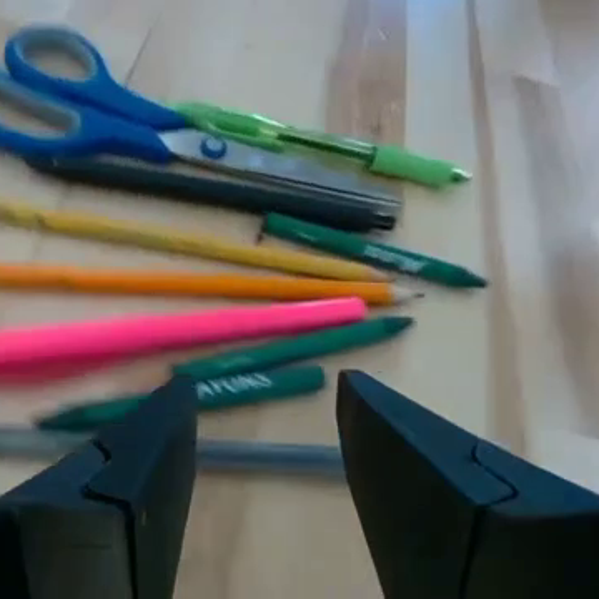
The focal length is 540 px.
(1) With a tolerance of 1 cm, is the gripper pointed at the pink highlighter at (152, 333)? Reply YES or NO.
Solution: NO
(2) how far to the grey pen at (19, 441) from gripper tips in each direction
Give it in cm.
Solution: I can touch the grey pen at (19, 441) with my fingertips by moving 7 cm to the left, 3 cm down and 3 cm forward.
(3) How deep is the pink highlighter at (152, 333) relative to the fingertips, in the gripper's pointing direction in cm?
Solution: Along the tool axis, the pink highlighter at (152, 333) sits beyond the tool tip by 6 cm.
